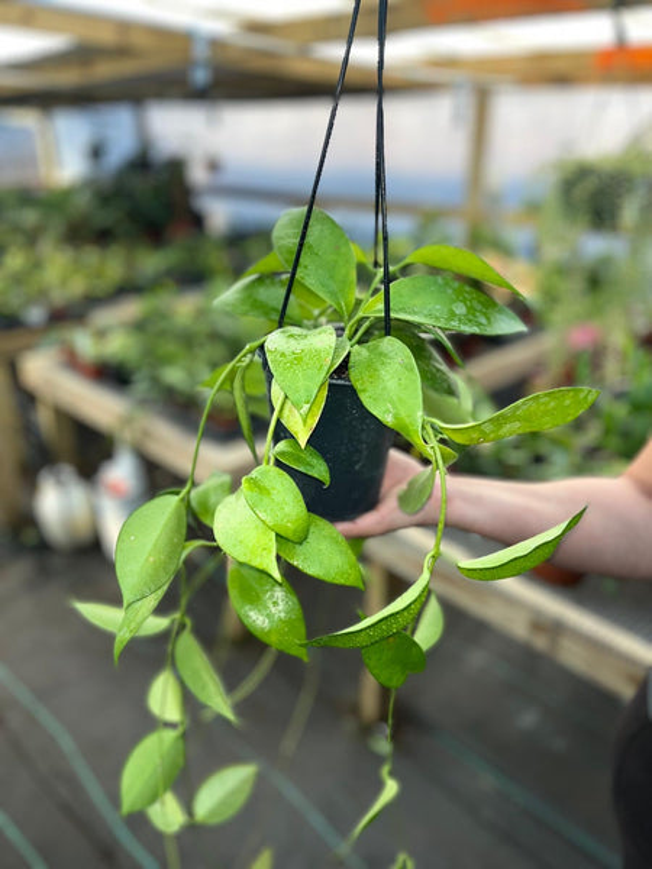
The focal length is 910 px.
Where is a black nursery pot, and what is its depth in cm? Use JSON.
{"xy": [344, 455], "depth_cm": 74.6}
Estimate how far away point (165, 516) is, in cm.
69.2
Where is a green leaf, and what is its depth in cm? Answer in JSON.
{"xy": [526, 416], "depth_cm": 63.5}
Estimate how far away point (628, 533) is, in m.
0.897
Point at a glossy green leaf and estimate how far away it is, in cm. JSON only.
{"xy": [446, 306], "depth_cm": 67.4}
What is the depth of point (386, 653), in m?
0.613
